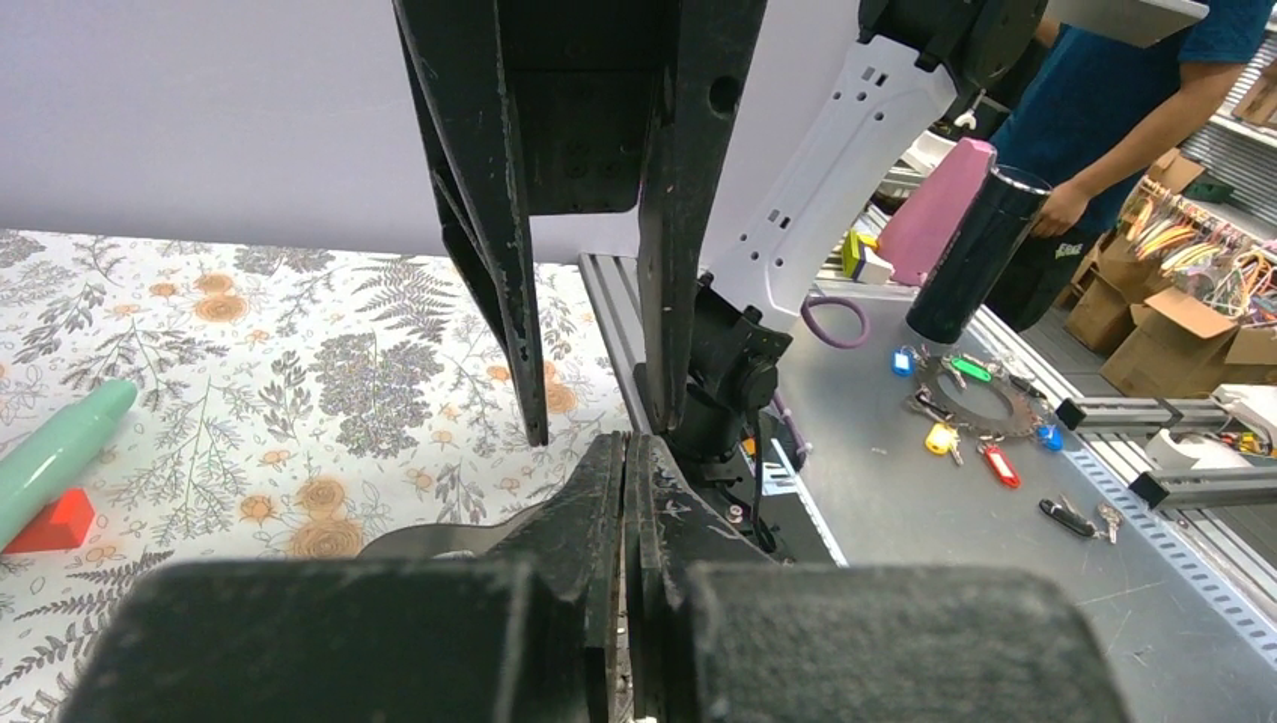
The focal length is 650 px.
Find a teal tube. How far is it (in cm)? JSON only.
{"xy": [41, 467], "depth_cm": 37.7}
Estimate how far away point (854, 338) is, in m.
0.78
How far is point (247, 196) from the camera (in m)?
0.65
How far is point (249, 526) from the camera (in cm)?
41.3
